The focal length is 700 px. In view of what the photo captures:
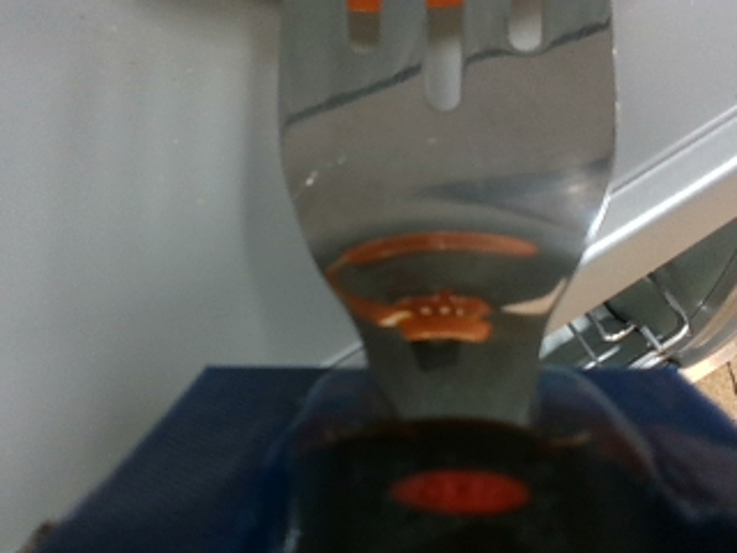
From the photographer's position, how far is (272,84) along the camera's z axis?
15.3 cm

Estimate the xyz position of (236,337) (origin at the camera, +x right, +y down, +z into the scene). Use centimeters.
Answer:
(-2.8, 1.2, 13.8)

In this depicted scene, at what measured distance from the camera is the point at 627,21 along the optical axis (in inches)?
6.12

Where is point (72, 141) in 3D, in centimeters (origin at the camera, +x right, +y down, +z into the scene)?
(-6.6, -2.9, 15.3)

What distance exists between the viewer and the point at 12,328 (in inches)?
5.55

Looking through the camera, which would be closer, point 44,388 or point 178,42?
point 44,388

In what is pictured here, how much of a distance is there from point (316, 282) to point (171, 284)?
2.9 centimetres

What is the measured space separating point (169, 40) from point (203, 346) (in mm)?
71

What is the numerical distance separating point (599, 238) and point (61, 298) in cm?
11.0

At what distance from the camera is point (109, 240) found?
14.5cm

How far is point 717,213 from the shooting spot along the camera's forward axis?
0.537ft

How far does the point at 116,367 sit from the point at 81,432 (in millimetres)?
13

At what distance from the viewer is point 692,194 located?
0.15 metres

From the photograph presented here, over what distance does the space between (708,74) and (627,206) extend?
3.5cm

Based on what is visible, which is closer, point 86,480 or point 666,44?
point 86,480

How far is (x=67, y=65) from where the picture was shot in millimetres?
159

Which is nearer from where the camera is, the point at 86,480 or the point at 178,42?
the point at 86,480

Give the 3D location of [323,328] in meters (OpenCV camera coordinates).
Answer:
(-0.011, 0.010, 0.137)

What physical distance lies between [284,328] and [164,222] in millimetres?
34

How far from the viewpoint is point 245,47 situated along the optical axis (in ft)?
0.51

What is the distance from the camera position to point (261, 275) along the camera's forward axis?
141mm
